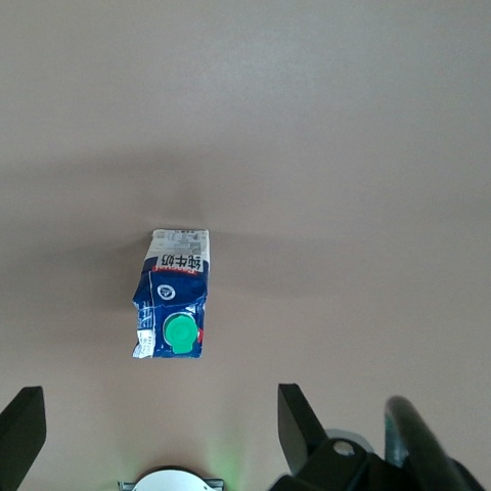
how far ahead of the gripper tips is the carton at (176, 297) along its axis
roughly 211 mm
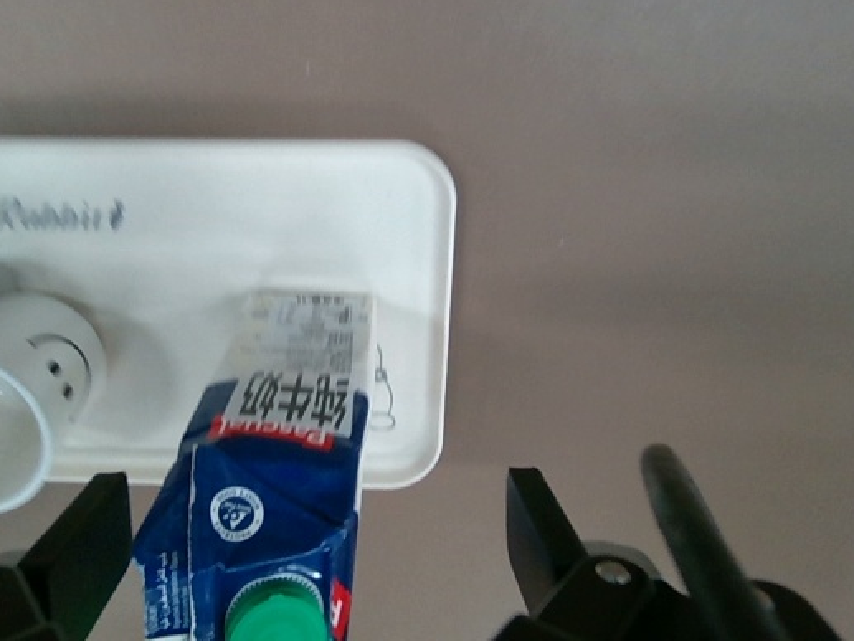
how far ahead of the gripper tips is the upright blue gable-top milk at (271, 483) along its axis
roughly 46 mm
